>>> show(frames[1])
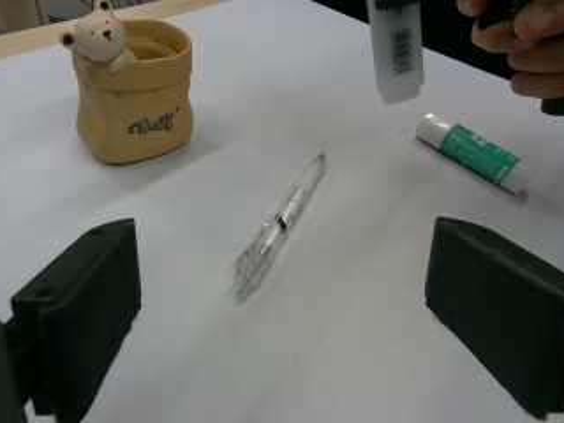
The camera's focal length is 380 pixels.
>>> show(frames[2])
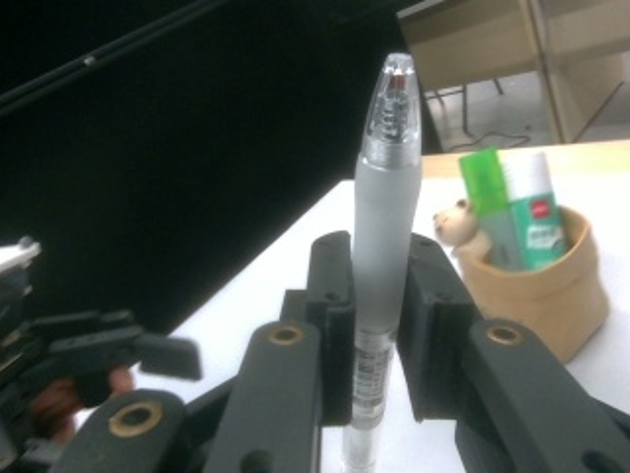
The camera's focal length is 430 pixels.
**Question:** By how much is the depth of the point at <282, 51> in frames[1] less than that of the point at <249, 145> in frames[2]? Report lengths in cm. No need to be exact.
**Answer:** 83

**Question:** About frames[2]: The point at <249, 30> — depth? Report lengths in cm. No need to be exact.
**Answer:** 126

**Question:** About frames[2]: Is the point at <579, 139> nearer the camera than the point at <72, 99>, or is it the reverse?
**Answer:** point at <72, 99>

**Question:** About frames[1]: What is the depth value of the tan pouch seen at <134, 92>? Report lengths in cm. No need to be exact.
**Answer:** 23

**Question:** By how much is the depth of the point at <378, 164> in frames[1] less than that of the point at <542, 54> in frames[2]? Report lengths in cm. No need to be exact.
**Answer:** 118

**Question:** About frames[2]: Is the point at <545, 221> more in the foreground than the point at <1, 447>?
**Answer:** No

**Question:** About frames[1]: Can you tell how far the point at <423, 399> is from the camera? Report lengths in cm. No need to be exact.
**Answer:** 19

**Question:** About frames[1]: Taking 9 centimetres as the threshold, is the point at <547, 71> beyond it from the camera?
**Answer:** Yes

